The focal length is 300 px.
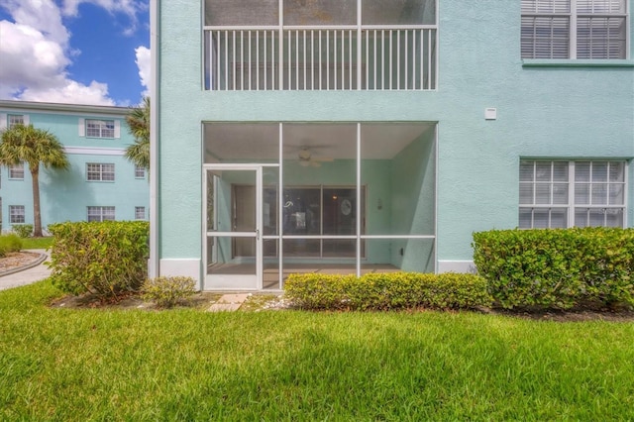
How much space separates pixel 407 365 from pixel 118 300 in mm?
4930

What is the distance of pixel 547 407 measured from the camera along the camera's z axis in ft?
7.71

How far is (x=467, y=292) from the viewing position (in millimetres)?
4641

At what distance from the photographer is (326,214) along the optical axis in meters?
8.16

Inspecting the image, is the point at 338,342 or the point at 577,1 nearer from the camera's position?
the point at 338,342

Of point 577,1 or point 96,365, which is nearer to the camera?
point 96,365

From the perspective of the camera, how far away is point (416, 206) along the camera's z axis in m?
6.75

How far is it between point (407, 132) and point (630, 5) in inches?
183

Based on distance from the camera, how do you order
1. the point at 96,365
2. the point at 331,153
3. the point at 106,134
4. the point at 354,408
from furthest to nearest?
the point at 106,134 → the point at 331,153 → the point at 96,365 → the point at 354,408

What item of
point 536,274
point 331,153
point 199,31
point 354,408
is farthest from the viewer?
point 331,153

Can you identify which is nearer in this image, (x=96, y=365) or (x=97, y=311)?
(x=96, y=365)

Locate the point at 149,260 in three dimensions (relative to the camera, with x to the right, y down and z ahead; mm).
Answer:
(-3125, 912, 5543)

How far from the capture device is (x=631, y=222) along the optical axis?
562 cm

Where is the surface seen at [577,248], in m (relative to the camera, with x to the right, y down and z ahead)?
(3.89, 0.56, 4.46)

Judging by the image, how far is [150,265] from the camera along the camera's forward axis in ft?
18.0

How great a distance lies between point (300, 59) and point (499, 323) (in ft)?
19.4

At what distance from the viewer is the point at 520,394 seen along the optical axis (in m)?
2.51

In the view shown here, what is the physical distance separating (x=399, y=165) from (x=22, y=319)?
7.71 m

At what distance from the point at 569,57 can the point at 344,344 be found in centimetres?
672

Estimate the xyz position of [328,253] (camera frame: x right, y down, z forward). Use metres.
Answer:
(0.30, 1.12, 7.95)

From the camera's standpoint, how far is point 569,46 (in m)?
5.70

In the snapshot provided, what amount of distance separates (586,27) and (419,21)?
3128 mm

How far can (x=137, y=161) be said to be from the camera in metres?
15.1
